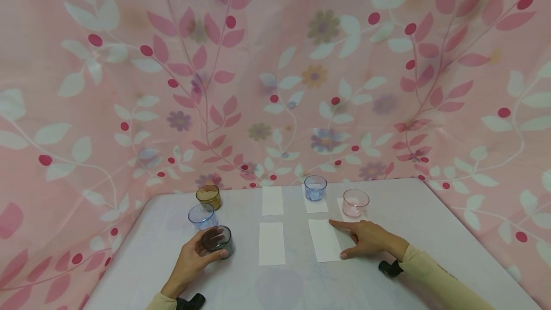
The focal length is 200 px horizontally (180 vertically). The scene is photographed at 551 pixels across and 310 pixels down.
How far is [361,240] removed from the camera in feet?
1.654

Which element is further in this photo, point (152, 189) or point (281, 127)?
point (152, 189)

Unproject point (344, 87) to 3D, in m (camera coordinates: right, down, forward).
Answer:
(0.180, -0.203, 0.539)

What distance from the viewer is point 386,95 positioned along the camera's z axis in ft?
1.819

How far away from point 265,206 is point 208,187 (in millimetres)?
211

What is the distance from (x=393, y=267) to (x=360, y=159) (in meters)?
0.355

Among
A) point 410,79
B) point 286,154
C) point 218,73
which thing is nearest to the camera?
point 218,73

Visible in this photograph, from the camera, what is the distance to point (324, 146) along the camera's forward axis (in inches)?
25.85

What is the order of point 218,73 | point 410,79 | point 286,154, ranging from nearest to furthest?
1. point 218,73
2. point 410,79
3. point 286,154

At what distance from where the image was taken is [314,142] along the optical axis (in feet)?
2.114

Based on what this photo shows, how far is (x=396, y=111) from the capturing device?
0.589 meters

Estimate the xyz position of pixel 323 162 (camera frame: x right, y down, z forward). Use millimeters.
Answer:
(158, 26, 693)

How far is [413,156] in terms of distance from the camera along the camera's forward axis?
69.8 cm

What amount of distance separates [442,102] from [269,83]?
19.05 inches

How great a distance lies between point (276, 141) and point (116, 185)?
0.456 meters

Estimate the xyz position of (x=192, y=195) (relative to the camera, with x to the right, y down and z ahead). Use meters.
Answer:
(-0.308, 0.162, 0.733)

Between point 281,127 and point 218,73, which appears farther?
point 281,127

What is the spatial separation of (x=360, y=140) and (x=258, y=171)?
0.359 meters

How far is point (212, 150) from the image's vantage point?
0.618 m

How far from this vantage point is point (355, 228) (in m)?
0.541

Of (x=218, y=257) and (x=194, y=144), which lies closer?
(x=218, y=257)

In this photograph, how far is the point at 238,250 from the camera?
55.8 centimetres

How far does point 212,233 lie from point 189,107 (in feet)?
1.254
